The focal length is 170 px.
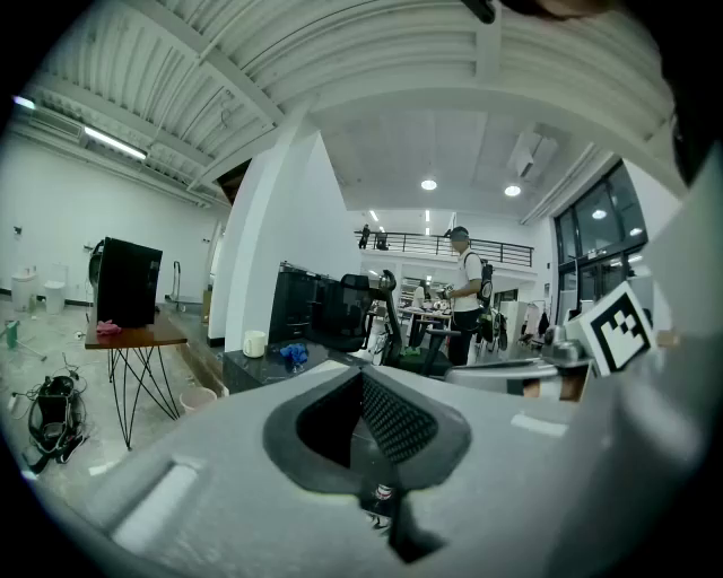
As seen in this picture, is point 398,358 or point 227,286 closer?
point 398,358

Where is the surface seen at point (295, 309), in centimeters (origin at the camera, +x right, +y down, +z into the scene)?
(-64.3, 23.8, 160.2)

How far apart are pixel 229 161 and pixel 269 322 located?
2338mm

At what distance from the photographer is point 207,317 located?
6.817 ft

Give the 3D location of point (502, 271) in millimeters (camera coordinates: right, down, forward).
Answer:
(5865, -593, 5906)

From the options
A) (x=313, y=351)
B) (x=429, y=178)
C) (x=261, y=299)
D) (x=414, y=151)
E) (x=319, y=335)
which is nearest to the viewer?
(x=313, y=351)

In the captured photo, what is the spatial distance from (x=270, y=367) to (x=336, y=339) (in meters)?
0.94

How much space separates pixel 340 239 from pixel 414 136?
416.0cm

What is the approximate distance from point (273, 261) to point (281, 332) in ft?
2.31

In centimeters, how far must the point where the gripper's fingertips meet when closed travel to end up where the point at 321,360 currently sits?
73.6

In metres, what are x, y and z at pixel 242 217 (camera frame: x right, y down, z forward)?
(-1.392, -0.805, 1.689)

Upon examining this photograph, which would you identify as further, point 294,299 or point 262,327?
point 294,299

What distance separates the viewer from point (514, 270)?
5.67 m

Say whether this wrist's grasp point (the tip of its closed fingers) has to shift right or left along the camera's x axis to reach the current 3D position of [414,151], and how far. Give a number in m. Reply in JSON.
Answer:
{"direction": "right", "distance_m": 1.785}

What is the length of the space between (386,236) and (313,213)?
4996 millimetres

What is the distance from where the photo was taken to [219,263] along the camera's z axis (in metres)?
1.57

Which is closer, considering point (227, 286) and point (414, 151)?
point (227, 286)

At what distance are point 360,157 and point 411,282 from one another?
525.6 cm

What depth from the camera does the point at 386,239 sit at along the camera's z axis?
7312 millimetres

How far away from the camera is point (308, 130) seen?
114.4 cm

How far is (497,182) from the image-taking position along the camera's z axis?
15.682 ft

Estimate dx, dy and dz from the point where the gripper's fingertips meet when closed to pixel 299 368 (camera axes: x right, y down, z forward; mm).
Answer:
(-251, 277, 509)

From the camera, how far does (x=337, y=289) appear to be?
2038mm

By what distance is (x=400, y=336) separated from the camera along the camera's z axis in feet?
3.99

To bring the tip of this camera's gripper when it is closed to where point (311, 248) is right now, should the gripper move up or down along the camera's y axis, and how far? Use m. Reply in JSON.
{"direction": "up", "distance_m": 0.677}

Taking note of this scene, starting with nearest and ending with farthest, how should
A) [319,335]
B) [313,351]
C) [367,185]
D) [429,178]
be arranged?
1. [313,351]
2. [319,335]
3. [429,178]
4. [367,185]

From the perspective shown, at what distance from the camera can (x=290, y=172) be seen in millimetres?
1109
